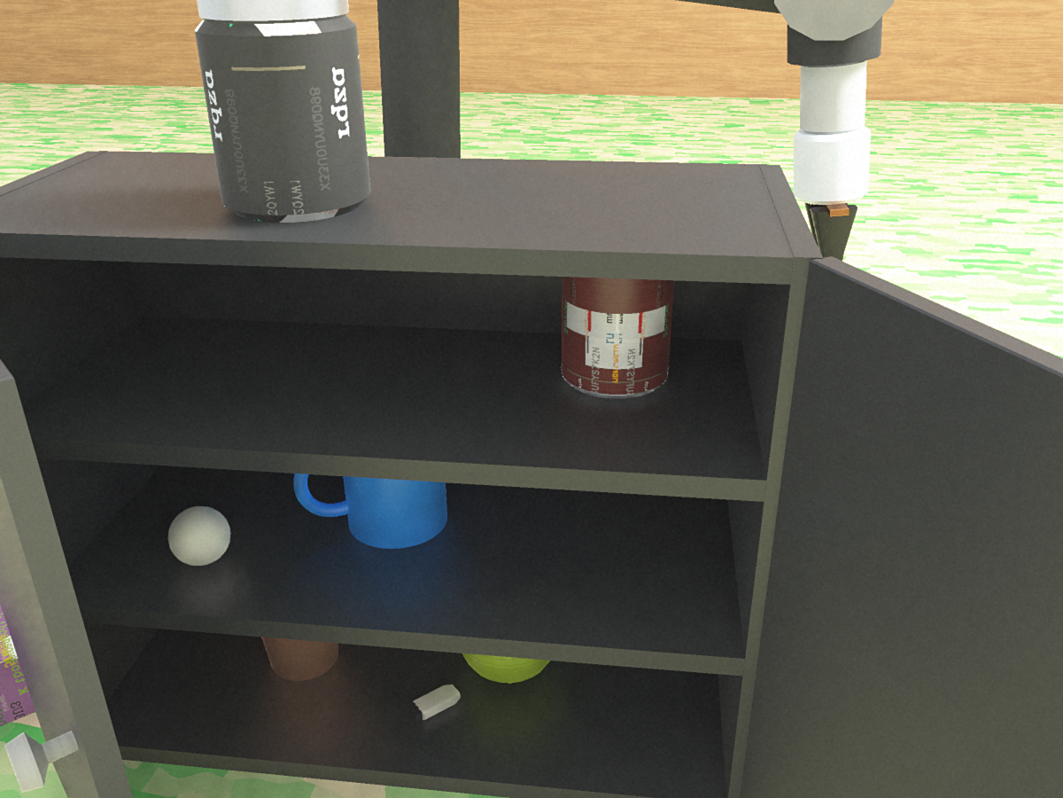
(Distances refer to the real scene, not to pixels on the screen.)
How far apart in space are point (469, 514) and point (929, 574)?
15.20 inches

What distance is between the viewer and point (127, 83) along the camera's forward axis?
365.9 cm

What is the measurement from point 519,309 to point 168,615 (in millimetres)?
332

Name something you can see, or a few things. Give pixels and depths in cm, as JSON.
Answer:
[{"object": "plug", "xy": [433, 702], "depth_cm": 73.5}, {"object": "jar", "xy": [284, 107], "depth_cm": 50.9}]

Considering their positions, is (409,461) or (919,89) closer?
(409,461)

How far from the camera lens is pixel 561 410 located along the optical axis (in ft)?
2.03

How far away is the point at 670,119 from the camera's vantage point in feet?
9.72

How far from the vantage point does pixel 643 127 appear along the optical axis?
2853 mm

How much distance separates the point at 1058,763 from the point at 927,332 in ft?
0.61

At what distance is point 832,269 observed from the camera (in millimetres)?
464

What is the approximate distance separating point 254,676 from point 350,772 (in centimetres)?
13.3

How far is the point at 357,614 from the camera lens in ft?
2.10

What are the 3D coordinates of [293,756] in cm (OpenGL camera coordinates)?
(-17.6, -26.4, -70.1)

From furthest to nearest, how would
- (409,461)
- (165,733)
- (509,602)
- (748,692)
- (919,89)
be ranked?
(919,89) > (165,733) > (509,602) > (748,692) > (409,461)

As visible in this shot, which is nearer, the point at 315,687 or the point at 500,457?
the point at 500,457

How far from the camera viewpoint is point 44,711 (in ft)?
1.96

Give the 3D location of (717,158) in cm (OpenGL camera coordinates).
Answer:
(48.8, 63.0, -248.0)

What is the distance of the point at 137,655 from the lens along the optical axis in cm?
79.6
